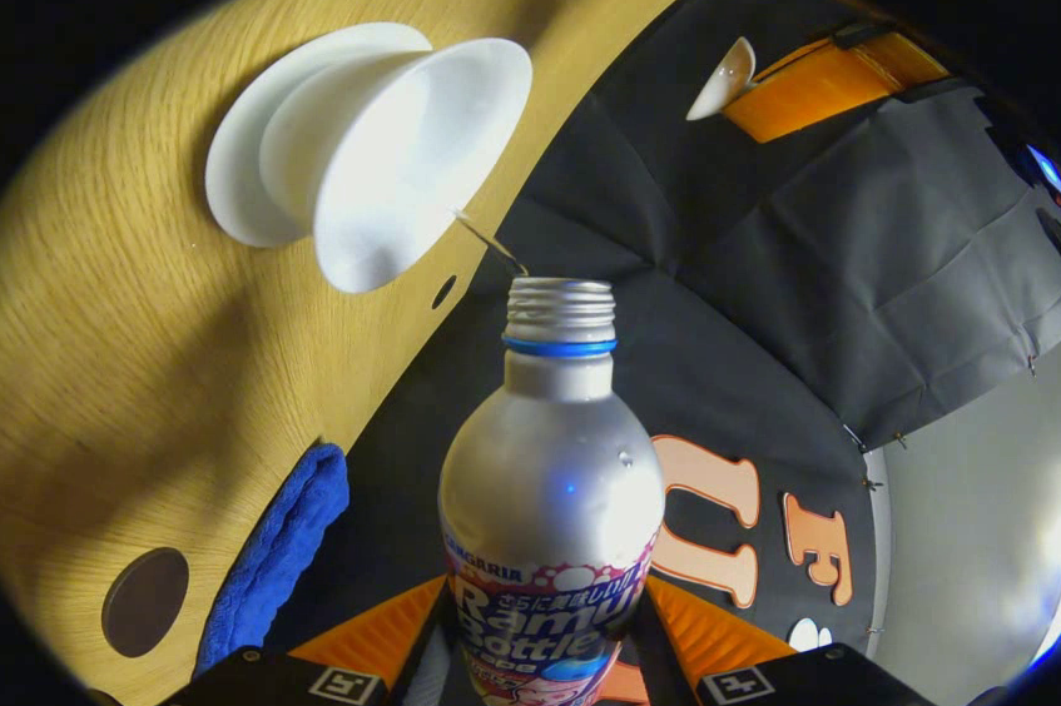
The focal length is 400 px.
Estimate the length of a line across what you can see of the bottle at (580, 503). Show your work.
Physical size ≈ 5.5 cm
Edge pixels: (440, 488), (662, 512)
Apparent size = √((662 − 440)² + (512 − 488)²) = 223 px
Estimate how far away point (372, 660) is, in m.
0.078
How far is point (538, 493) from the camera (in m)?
0.084
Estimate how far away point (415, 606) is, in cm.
11.1
